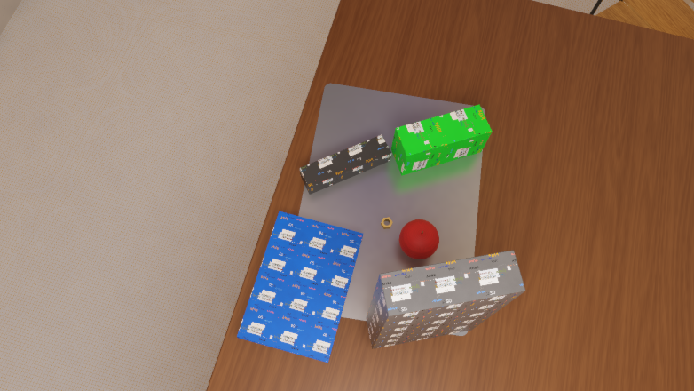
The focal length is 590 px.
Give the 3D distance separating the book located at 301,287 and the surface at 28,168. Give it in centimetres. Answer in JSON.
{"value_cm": 144.8}
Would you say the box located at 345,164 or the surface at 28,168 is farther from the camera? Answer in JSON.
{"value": "surface at 28,168"}
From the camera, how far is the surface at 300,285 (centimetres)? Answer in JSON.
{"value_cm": 105.0}
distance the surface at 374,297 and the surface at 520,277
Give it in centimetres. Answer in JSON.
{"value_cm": 21.0}
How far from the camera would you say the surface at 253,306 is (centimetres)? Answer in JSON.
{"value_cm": 103.5}
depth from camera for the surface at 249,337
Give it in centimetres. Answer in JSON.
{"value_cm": 101.5}
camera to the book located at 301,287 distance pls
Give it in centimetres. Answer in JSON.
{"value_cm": 104.9}
